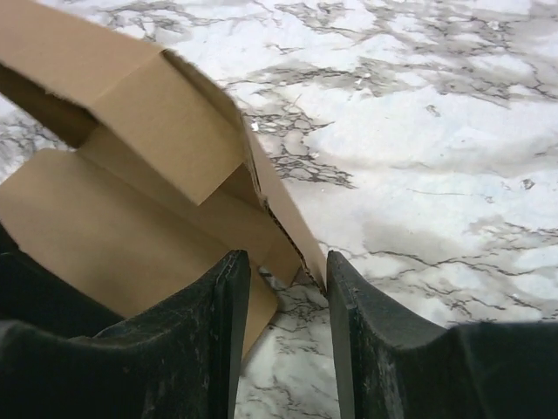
**How far apart are the spot at (15, 179) and the spot at (409, 282) in real space, point to point?**
30.4 cm

**From the camera's point of view, which is nearer: the spot at (533, 199) or the spot at (211, 352)?**
The spot at (211, 352)

**Figure out whether the spot at (56, 41) or the spot at (409, 282) is nearer the camera.**
The spot at (56, 41)

**Estimate the real-world distance between the spot at (550, 39) and the spot at (533, 199).**
14.5 cm

**Tell me how far into the scene the spot at (550, 39) sits, measured from the camera.**
26.8 cm

